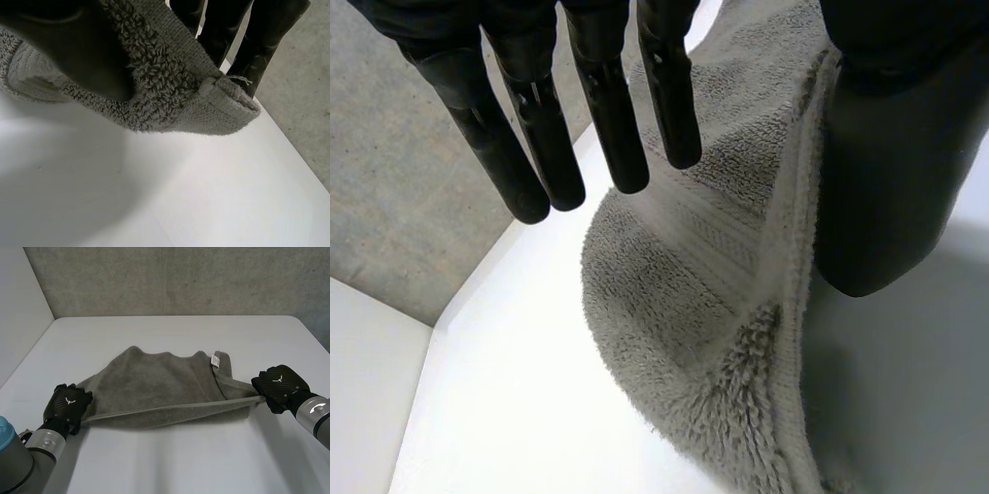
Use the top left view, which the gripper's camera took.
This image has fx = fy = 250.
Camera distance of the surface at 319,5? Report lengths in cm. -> 55.7 centimeters
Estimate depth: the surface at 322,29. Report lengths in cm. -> 56.2 centimeters
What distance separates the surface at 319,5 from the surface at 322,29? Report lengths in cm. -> 5.4 centimeters
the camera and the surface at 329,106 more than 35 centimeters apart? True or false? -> True
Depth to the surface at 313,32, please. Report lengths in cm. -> 57.2 centimeters
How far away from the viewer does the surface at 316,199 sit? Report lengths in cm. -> 52.7 centimeters
